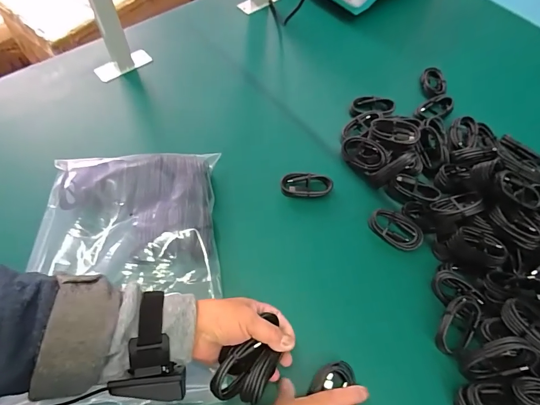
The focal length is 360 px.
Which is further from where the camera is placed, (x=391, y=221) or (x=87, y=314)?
(x=391, y=221)

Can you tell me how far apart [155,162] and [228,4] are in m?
0.511

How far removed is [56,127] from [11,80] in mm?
105

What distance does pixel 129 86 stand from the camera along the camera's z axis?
26.68 inches

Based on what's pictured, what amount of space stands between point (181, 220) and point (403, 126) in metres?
0.373

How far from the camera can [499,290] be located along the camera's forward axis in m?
0.445

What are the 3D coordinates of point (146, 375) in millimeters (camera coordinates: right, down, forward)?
(-118, 166, 346)

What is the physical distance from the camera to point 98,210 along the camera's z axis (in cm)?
48.6

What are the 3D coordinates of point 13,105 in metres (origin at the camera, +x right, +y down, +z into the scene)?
(-0.474, -0.178, 0.666)

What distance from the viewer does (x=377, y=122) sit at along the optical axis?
22.67 inches

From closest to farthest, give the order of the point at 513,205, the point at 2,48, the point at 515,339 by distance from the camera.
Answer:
1. the point at 515,339
2. the point at 513,205
3. the point at 2,48

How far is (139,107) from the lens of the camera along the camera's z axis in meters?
0.688

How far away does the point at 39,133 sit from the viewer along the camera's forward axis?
2.259 feet

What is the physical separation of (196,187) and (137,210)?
83mm

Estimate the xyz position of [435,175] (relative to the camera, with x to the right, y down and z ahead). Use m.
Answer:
(0.258, -0.043, 0.561)

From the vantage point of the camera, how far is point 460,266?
0.489 metres

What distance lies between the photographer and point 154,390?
13.69 inches

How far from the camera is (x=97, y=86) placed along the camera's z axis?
0.673 meters

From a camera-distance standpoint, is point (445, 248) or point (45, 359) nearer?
point (45, 359)

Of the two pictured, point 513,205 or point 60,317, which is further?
point 513,205

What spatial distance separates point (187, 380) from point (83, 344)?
141 millimetres

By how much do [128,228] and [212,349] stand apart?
0.205 m

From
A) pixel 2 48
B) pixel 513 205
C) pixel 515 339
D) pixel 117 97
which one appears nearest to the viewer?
pixel 515 339
